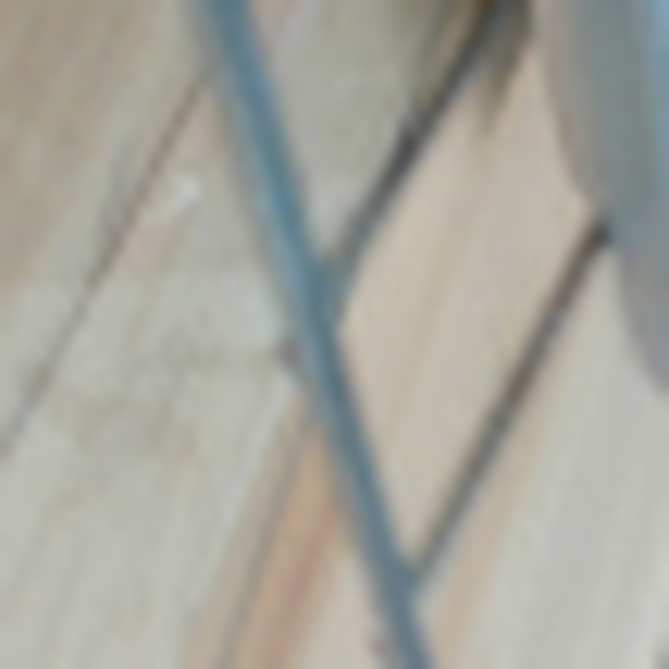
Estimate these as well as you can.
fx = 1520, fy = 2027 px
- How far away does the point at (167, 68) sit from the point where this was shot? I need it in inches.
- The point at (167, 68) is at a depth of 8.6 in.
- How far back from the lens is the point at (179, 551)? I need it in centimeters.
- From the lens, the point at (179, 551) is about 23.3 cm away.
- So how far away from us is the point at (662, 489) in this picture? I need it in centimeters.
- The estimated depth of the point at (662, 489) from the camera is 42.4 cm.
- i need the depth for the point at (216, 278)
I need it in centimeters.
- Seen from the camera, the point at (216, 278) lies at a depth of 23.3 cm.
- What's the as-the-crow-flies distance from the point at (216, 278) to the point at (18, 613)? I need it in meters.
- The distance of the point at (216, 278) from the point at (18, 613) is about 0.051 m.
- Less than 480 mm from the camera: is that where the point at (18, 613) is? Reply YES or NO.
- YES
